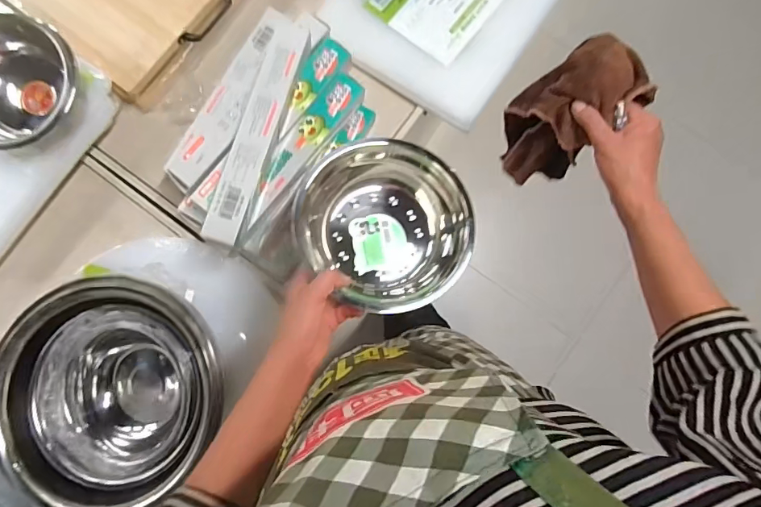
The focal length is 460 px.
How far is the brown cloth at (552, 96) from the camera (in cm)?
54.0
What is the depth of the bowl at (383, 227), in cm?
52.3
